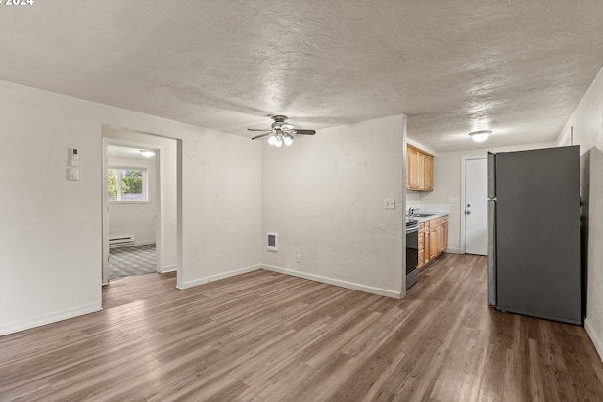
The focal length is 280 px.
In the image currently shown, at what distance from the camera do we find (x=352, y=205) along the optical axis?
423 cm

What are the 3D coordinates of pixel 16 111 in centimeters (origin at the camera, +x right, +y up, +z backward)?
(-281, 88, -281)

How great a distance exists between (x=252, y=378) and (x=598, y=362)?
2.74m

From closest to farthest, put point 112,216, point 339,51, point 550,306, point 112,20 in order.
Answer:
point 112,20, point 339,51, point 550,306, point 112,216

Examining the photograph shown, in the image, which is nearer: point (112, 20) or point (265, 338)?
point (112, 20)

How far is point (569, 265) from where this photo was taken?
296cm

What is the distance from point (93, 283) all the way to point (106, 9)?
2.96 metres

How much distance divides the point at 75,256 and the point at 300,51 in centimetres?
325

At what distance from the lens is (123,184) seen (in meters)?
8.36

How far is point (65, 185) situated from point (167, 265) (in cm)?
256

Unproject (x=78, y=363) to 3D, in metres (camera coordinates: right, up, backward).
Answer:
(-1.79, -1.30, -2.29)

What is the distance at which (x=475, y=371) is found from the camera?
217 centimetres

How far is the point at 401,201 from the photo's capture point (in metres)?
3.77

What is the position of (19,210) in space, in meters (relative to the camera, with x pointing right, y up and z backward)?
(-2.81, -0.10, -2.84)

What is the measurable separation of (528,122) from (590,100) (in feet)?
4.69

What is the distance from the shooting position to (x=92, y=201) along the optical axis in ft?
10.9

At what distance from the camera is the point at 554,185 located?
3063 mm

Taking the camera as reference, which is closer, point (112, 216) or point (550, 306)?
point (550, 306)

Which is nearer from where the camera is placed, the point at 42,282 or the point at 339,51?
the point at 339,51

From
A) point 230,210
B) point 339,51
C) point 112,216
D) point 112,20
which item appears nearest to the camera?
point 112,20

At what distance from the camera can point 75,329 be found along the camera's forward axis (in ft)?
9.46

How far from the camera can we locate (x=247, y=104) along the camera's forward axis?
10.9ft

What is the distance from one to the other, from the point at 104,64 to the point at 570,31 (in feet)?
11.2
